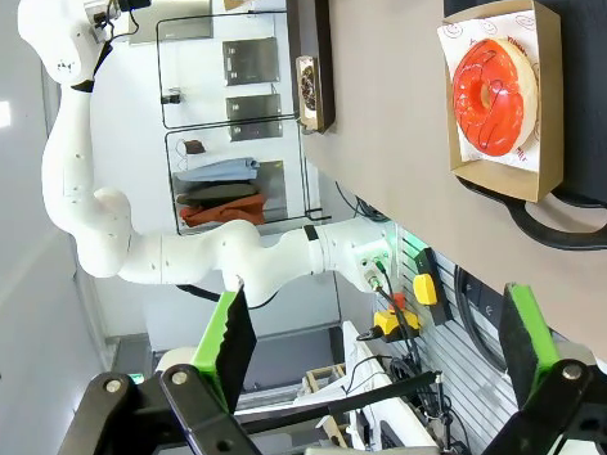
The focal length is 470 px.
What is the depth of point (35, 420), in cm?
217.1
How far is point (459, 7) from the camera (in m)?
0.411
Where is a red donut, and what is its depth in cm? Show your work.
Location: (495, 95)
Endpoints: (495, 41), (495, 156)
Apparent size = 156 - 41 = 115 px
Physical size: about 9.0 cm
Distance from the camera = focal length * physical size / apparent size = 470 * 9.0 / 115 = 36.8 cm
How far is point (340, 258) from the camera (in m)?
1.055
